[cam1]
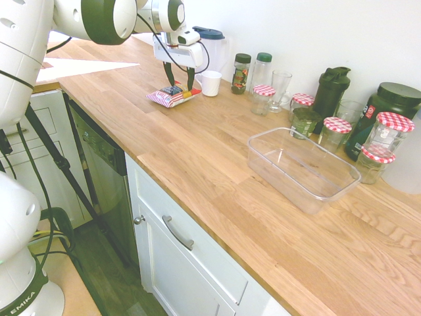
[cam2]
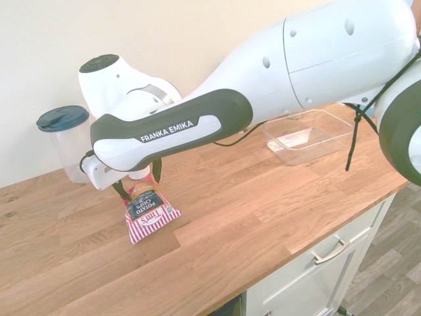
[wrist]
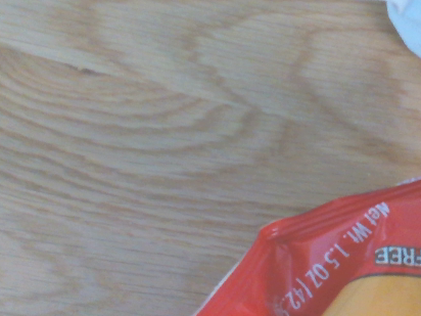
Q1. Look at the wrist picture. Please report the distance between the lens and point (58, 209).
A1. About 19.4 cm from the camera.

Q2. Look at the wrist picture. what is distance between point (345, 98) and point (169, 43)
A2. It's about 6.1 cm.

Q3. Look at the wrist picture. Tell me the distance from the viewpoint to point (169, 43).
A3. I'd say 20.3 cm.

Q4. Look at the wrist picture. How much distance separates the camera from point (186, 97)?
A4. That's 20.0 cm.

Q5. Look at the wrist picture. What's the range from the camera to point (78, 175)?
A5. It's about 19.5 cm away.

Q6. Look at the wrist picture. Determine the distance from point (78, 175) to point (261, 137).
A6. Approximately 5.8 cm.

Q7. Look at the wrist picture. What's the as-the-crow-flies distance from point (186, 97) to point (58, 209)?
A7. Best guess: 5.2 cm.

